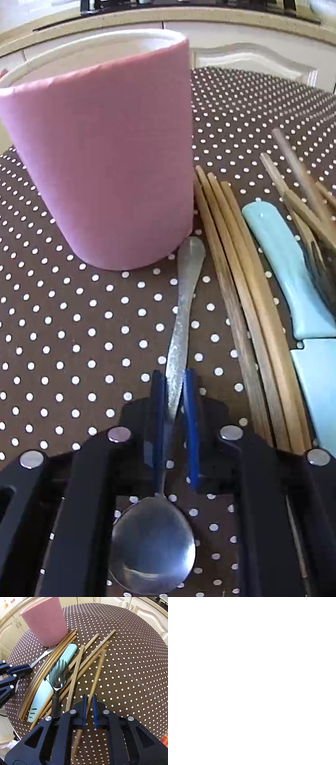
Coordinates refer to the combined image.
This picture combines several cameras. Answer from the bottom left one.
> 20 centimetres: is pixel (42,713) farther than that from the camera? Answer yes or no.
No
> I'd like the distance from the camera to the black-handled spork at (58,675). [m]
I'd estimate 0.109 metres.
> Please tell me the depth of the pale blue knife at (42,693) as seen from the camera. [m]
0.117 metres from the camera.
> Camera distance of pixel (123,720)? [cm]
Pixel (123,720) sits about 6.6 centimetres away.
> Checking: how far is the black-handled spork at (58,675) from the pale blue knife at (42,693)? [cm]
Approximately 4.4 centimetres.
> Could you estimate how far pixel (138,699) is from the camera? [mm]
The depth is 101 millimetres.
